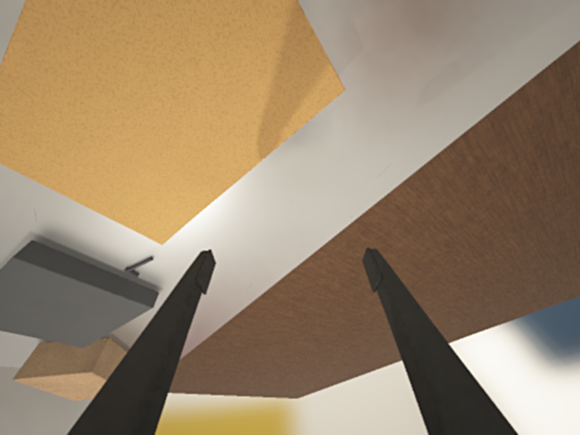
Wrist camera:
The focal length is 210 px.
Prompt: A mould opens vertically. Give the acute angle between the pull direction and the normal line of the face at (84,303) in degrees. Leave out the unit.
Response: 0

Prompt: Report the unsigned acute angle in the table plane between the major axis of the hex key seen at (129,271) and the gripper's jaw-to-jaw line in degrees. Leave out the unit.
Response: 26

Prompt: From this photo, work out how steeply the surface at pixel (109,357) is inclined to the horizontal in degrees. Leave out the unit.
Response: 90

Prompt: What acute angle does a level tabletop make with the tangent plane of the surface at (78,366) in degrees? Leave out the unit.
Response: 90

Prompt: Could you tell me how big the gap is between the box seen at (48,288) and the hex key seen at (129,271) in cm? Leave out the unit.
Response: 1.7

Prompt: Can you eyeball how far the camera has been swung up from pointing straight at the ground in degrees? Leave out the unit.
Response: 41

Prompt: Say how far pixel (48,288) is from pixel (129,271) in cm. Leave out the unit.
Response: 7.8

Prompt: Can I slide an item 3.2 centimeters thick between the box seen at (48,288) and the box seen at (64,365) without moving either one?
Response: No.

